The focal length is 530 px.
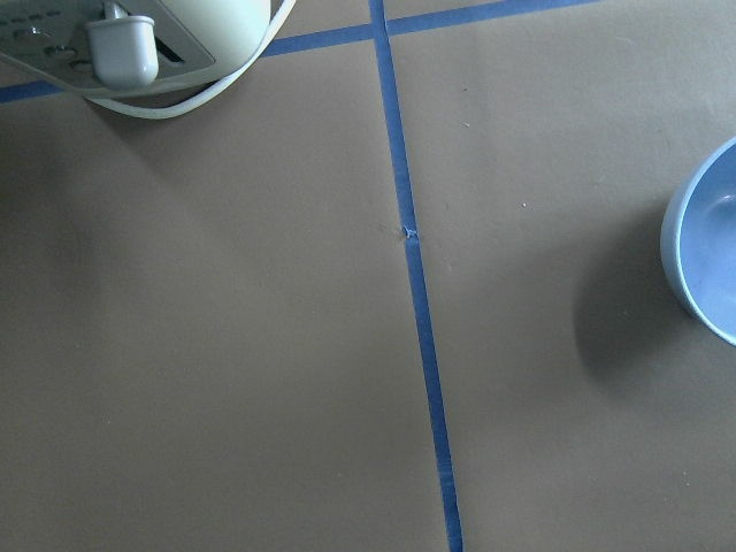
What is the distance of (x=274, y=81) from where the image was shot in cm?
34.9

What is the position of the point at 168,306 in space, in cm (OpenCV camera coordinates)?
(-13.5, 1.9, 36.1)

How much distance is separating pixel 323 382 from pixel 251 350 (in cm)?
5.4

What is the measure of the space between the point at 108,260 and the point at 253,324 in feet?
0.350

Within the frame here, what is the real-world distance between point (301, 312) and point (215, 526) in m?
0.161

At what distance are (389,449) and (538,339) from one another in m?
0.125

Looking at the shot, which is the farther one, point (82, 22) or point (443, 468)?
point (443, 468)

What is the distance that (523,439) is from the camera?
0.360m

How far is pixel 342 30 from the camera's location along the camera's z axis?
34.6 centimetres

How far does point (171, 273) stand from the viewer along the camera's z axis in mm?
359

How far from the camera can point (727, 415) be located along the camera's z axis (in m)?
0.355

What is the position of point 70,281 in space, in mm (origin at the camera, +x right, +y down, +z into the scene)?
(-201, 2, 361)

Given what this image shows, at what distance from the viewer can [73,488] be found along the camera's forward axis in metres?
0.370

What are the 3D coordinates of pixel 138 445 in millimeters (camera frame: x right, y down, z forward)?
(-158, 115, 368)

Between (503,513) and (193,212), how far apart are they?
292 mm

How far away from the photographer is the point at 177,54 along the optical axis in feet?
0.901

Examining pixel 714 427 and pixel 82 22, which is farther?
pixel 714 427

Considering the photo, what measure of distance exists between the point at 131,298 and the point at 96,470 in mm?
124

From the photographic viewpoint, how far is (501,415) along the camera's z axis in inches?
14.17

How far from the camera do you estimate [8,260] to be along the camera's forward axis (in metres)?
0.361
